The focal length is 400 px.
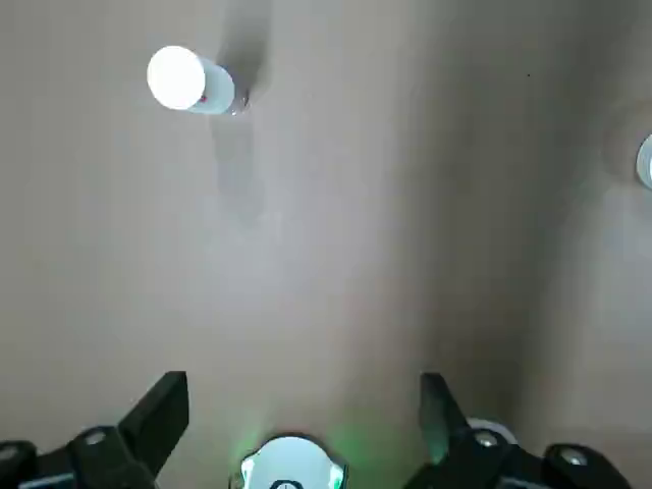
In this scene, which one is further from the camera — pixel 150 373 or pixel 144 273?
pixel 150 373

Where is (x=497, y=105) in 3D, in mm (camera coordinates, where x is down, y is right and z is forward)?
(-204, 239, 553)

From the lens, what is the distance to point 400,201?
595 mm

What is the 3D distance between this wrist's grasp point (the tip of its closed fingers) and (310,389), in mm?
569

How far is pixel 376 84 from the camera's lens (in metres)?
0.550

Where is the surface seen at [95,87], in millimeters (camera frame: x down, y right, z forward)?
(-234, -333, 561)

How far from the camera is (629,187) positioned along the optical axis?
578mm

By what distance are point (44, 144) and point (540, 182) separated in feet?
2.426

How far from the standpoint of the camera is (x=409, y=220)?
0.602 metres

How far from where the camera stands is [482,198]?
1.934ft

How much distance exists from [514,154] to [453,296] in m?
0.234

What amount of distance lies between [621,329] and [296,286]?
53.5 centimetres

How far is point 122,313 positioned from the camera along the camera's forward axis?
66.0 centimetres

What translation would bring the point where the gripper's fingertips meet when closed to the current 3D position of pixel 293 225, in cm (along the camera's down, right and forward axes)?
(-8.8, -4.4, 45.4)

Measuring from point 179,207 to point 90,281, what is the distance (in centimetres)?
20.5

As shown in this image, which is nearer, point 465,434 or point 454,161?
point 465,434

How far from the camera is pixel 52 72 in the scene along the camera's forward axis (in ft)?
1.826

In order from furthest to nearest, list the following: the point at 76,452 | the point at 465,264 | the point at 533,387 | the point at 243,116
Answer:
the point at 533,387 → the point at 465,264 → the point at 243,116 → the point at 76,452

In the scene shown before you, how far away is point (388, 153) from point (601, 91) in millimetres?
303

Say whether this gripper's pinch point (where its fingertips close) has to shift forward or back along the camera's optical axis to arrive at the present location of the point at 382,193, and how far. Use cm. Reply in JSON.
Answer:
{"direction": "forward", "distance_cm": 43.6}

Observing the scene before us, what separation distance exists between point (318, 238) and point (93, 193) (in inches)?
13.91

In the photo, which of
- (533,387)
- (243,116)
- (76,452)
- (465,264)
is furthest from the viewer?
(533,387)

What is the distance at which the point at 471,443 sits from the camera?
9.5cm

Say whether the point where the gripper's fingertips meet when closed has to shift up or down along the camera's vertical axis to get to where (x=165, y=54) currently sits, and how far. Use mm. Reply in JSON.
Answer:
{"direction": "up", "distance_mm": 244}

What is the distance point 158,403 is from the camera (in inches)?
4.65

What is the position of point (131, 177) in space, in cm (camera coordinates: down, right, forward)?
(-11.0, -29.7, 59.6)
